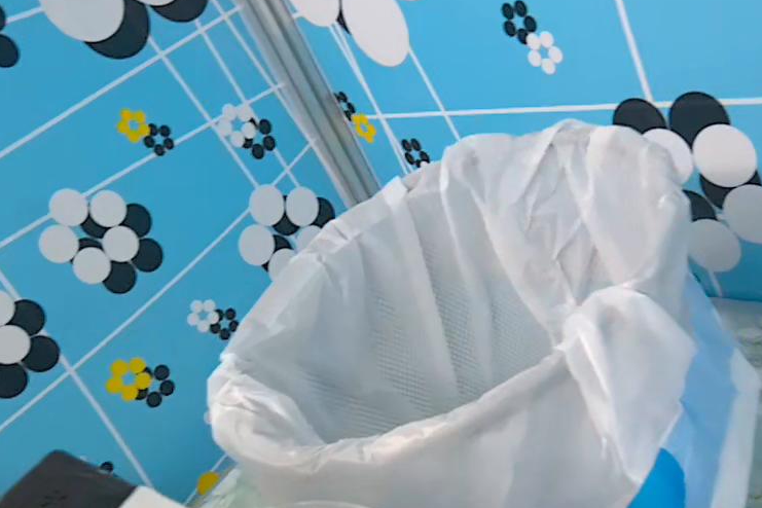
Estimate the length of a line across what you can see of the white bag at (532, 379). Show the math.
True size ≈ 19.2 cm
Edges: (260, 491), (710, 307)
Size in the image = √((710 − 260)² + (491 − 307)²) = 486 px
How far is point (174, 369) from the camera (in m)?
0.793
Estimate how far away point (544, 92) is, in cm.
65.9
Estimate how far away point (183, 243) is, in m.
0.782
